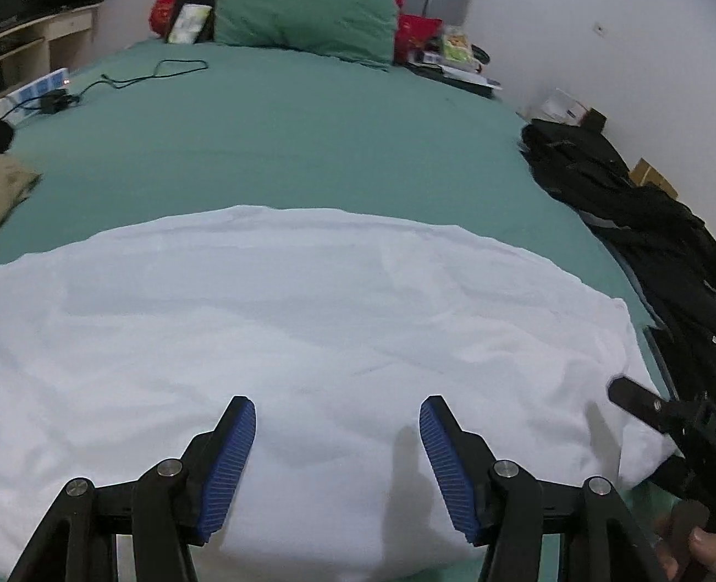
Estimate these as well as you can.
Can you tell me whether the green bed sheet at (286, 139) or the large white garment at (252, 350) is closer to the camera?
The large white garment
